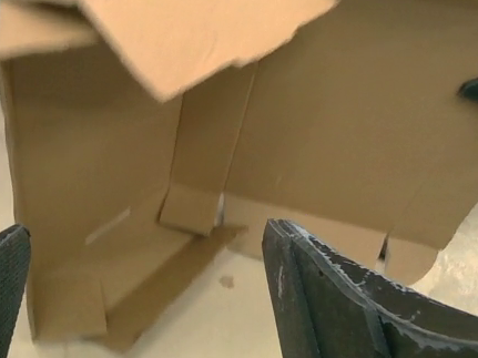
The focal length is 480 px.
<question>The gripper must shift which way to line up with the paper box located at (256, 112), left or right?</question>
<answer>right</answer>
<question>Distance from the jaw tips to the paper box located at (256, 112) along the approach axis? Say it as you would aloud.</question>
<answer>twenty-four centimetres</answer>
